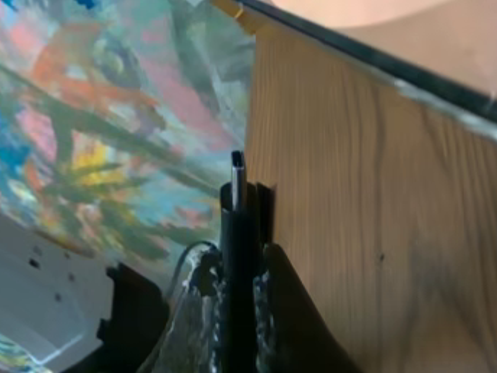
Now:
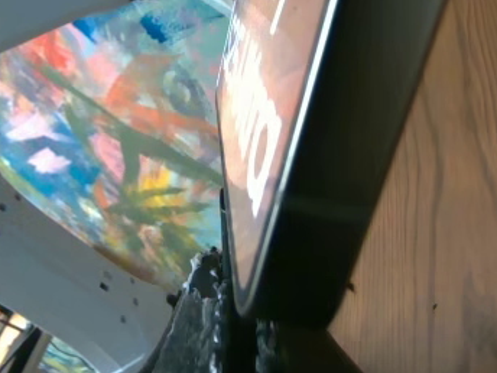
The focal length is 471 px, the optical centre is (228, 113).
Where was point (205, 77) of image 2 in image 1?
[139, 45]
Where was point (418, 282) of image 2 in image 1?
[364, 236]
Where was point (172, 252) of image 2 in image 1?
[112, 230]
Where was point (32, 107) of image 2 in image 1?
out of view
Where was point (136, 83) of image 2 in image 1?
[64, 53]
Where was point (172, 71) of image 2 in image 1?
[103, 39]
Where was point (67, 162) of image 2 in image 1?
out of view
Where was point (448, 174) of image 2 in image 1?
[390, 127]
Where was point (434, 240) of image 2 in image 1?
[378, 193]
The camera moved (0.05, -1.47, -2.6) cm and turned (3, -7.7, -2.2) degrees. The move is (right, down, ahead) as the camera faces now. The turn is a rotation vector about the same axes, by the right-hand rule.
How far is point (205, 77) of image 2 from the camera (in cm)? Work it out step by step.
Match in image 1: (139, 45)
Lens distortion: small
With the camera's turn undone = (139, 45) rotated by (-3, 7.7, 2.2) degrees = (206, 69)
Shift in y = 69 − 77 = -8 px, too small to triangulate
Depth ≈ 94.8 cm
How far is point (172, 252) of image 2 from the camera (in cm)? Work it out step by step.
Match in image 1: (112, 230)
Lens distortion: small
With the camera's turn undone = (112, 230) rotated by (-3, 7.7, 2.2) degrees = (171, 250)
Shift in y = 250 − 252 = -2 px, too small to triangulate
Depth ≈ 145.2 cm
